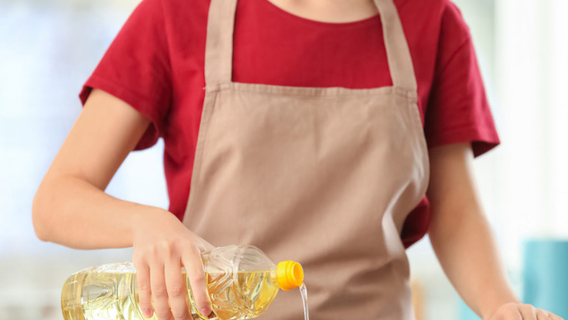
What's the depth to the clear plastic bottle @ (224, 291), in meters? The camera is 1.34 m from the clear plastic bottle @ (224, 291).
